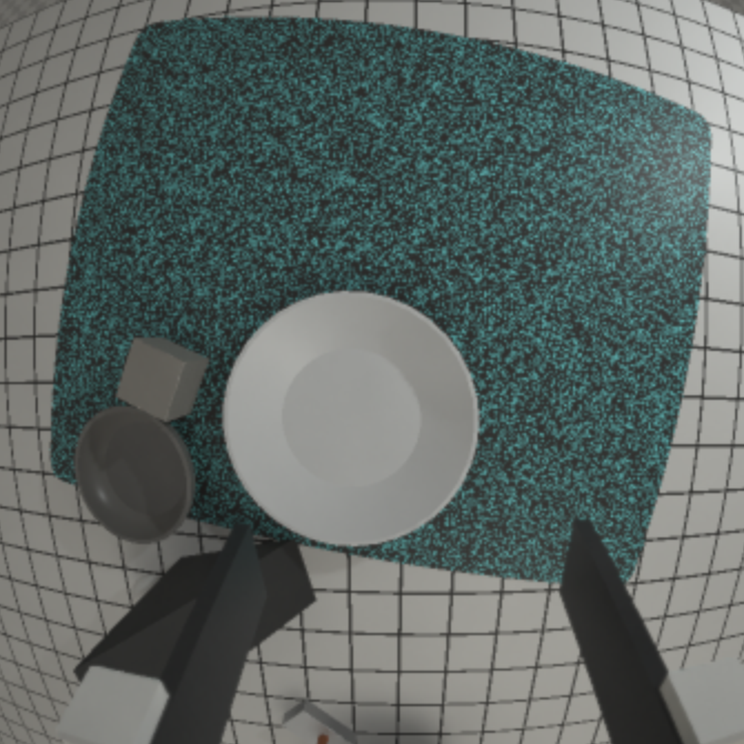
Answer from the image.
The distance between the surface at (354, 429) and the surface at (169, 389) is 5.2in.
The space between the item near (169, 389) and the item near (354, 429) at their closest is 1.1in.
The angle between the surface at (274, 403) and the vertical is 67 degrees.
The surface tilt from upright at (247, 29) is 90 degrees.
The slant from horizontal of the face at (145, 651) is 58 degrees.
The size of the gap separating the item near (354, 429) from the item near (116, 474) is 1.3in.
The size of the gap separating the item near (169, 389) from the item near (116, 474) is 0.2in.
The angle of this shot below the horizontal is 85 degrees.
